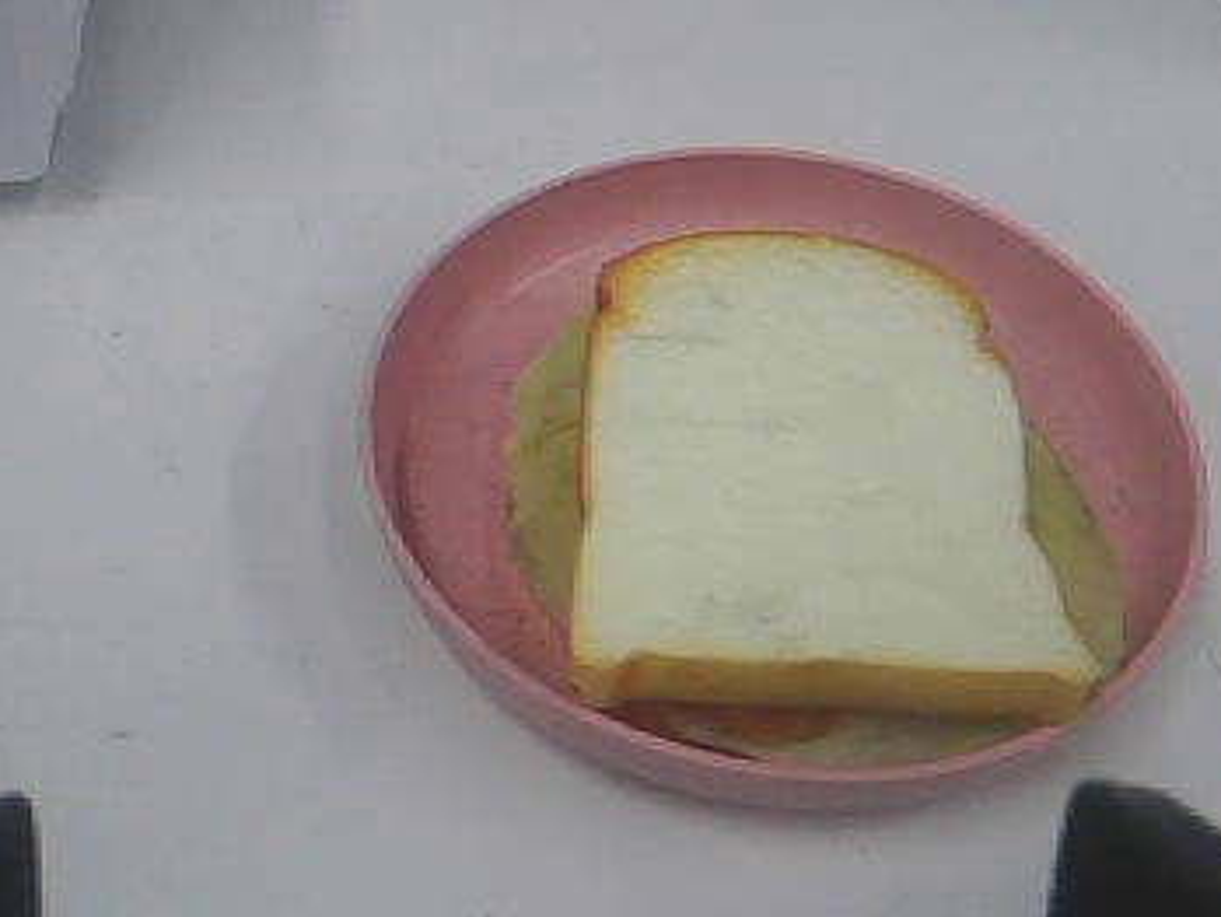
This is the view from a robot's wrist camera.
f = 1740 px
The estimated width of the shallow round pink plate is twenty-one centimetres.
